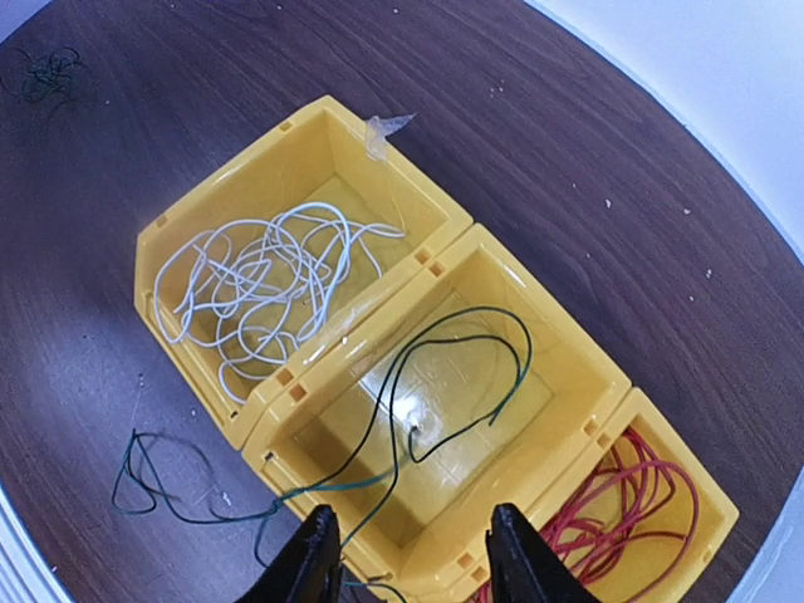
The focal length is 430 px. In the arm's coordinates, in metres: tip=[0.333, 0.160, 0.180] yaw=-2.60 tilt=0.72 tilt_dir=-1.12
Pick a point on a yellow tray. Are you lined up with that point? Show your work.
Yellow tray: at (310, 157)
Where the gripper would land if it went straight down: (393, 468)
Gap right in the image: about -0.054 m
Gap up in the image: about 0.190 m
Image right, in the arm's axes = (cos(yaw), sin(yaw)) = (cos(-2.60), sin(-2.60)) = (-0.857, -0.516)
Image up, in the arm's axes = (-sin(yaw), cos(yaw)) = (0.516, -0.857)
Move = gap right * image right + gap up * image up = -0.054 * (-0.857, -0.516) + 0.190 * (0.516, -0.857) = (0.144, -0.135) m
Target = tip + move = (0.333, 0.160) + (0.144, -0.135) = (0.477, 0.025) m
Length of the move = sqrt(0.144^2 + (-0.135)^2) = 0.197 m
Lined up (within 0.02 m)? 0.197 >= 0.02, so no
